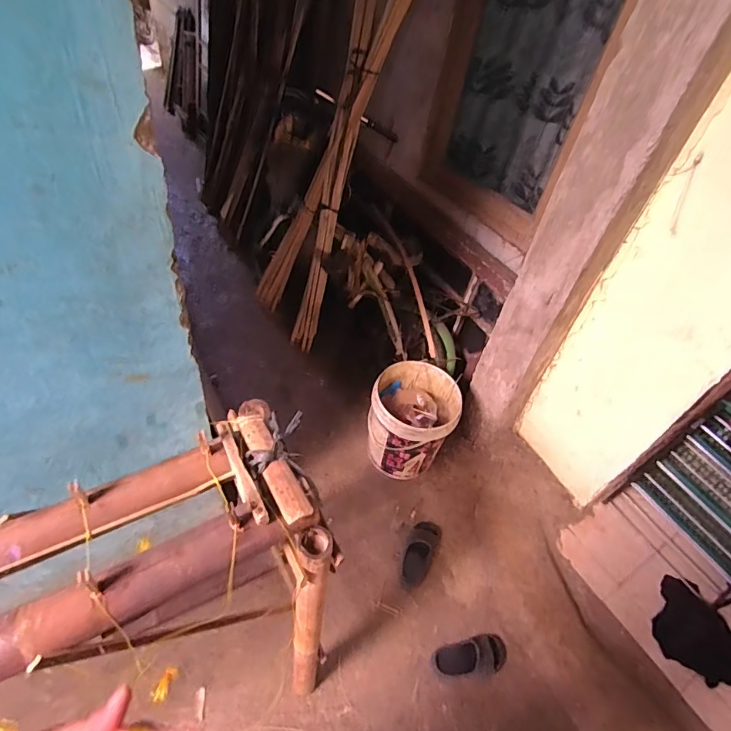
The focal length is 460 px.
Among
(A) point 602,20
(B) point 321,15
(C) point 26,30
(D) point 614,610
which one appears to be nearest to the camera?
(C) point 26,30

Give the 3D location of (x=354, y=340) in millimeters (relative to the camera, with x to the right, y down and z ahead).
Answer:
(-51, -118, 2150)

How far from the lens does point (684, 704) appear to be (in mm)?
1384

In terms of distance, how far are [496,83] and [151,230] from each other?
1.519 m

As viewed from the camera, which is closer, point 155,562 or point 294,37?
point 155,562

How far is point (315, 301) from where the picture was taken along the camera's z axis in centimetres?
212.4

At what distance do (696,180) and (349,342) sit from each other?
1415 mm

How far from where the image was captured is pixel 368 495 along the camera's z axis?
1705mm

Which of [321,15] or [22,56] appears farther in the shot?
[321,15]

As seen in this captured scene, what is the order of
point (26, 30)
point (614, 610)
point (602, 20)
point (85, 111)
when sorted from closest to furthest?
point (26, 30) → point (85, 111) → point (602, 20) → point (614, 610)

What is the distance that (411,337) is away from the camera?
74.74 inches

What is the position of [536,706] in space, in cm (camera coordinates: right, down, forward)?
(50.2, 100.0, 133.5)

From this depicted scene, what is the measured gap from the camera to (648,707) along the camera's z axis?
1.345m

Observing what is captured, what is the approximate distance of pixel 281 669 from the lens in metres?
1.277

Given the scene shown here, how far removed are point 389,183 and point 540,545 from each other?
1623mm

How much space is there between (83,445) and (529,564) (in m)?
1.402

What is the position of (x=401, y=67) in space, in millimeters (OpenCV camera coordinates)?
(145, -1219, 1862)

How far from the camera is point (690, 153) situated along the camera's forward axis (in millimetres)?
1084

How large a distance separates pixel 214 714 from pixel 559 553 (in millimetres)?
1211

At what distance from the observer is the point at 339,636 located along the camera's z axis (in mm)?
1392

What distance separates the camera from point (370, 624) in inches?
56.37

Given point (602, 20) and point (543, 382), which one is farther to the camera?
point (543, 382)

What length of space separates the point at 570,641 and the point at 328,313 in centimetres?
157.9
